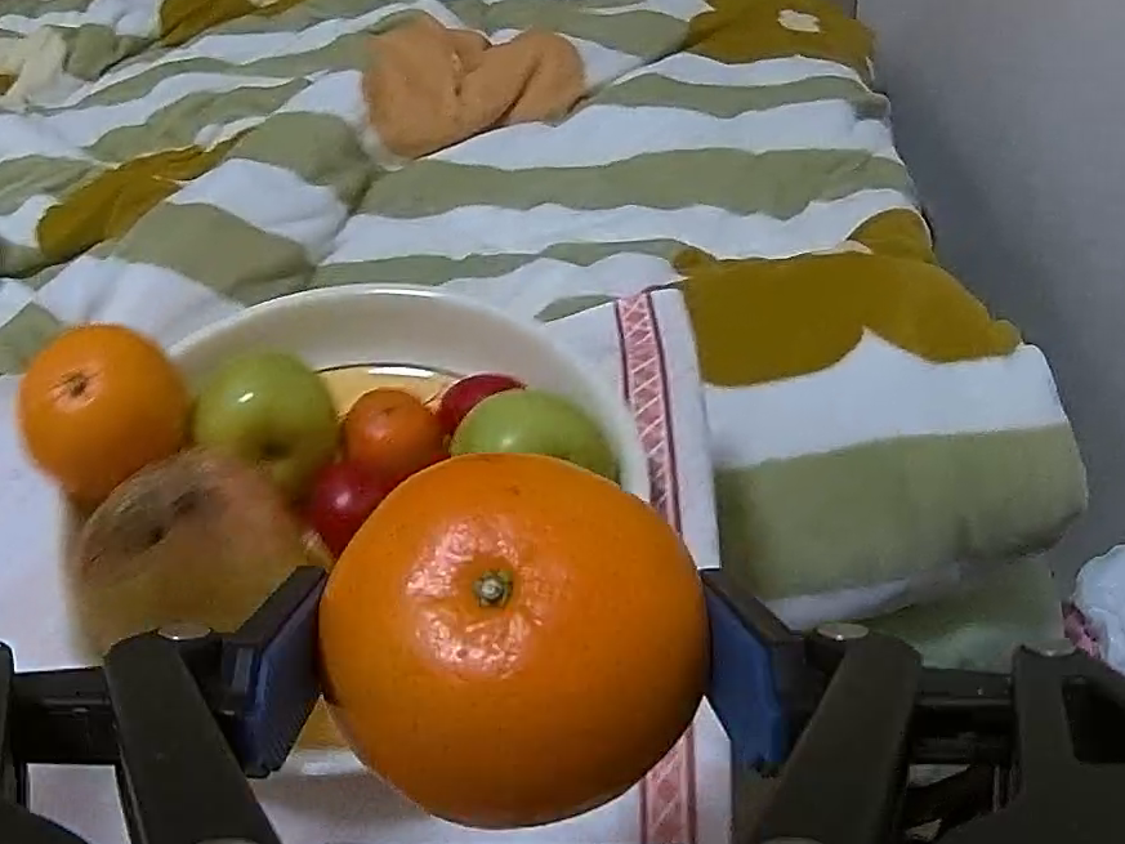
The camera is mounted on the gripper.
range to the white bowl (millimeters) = 375
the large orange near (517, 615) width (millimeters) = 47
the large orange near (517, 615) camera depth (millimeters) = 107
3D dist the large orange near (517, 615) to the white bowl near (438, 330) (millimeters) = 272
